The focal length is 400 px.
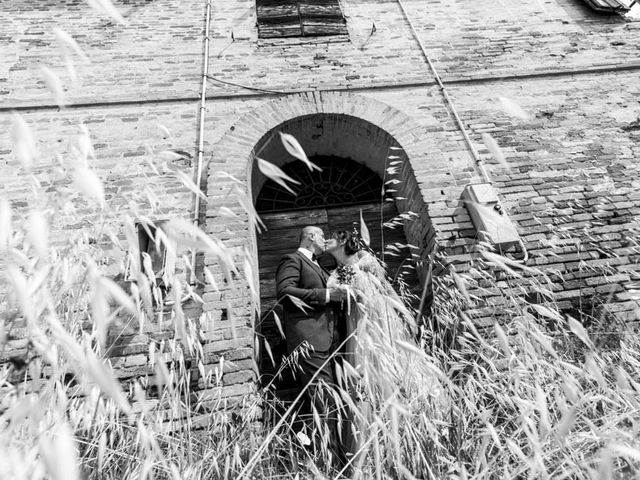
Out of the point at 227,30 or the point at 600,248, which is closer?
the point at 600,248

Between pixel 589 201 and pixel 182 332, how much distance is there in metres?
4.00

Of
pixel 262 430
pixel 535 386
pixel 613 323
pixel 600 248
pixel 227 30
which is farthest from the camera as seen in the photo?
pixel 227 30

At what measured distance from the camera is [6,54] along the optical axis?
196 inches

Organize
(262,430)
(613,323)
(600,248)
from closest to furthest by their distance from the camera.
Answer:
(262,430)
(613,323)
(600,248)

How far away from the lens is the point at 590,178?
13.2 ft

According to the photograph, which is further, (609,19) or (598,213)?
(609,19)

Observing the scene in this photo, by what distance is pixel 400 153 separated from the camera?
4133 millimetres

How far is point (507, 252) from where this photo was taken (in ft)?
11.0

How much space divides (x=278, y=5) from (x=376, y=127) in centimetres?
303

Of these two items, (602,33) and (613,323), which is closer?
(613,323)

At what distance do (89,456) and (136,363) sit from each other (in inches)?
51.5

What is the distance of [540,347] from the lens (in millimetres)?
1822

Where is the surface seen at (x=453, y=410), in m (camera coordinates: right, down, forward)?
(0.55, 0.71, 1.67)

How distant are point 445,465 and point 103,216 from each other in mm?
1543

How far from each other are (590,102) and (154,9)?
5.87m

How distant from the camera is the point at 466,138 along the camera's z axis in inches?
169

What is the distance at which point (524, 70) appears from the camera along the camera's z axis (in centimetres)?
505

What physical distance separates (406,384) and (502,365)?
677 millimetres

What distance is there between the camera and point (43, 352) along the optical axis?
106 centimetres

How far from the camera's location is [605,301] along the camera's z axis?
3160mm

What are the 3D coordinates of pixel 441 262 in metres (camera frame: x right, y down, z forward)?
(1.03, 0.19, 3.42)

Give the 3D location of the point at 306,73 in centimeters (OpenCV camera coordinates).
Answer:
(-17, -204, 495)
